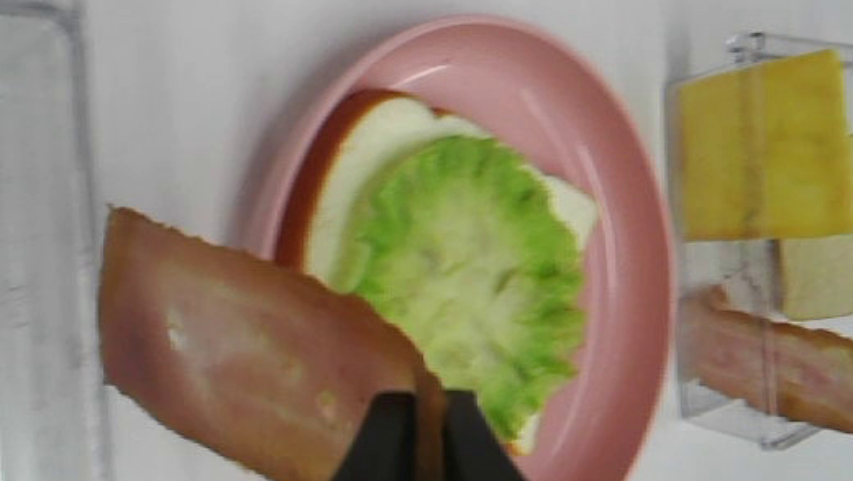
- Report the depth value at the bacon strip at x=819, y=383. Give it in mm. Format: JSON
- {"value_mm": 358}
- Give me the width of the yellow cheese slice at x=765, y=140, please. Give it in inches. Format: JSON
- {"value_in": 3.2}
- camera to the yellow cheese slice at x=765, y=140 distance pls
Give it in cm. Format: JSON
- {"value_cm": 37.4}
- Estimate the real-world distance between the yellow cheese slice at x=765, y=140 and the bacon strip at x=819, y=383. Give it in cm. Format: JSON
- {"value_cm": 11.1}
